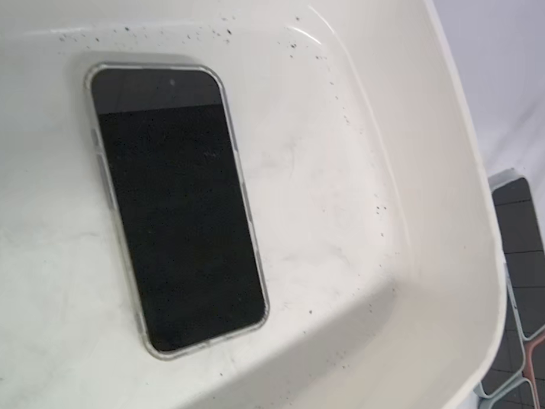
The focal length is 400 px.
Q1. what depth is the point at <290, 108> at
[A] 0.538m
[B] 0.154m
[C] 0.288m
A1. C

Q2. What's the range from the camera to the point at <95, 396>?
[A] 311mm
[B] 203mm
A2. B

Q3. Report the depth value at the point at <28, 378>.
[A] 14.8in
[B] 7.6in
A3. B

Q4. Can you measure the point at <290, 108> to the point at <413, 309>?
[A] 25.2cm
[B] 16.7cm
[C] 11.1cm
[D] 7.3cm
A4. B

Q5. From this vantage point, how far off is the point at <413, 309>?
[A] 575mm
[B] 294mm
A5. B

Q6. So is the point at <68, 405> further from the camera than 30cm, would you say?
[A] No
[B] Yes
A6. A

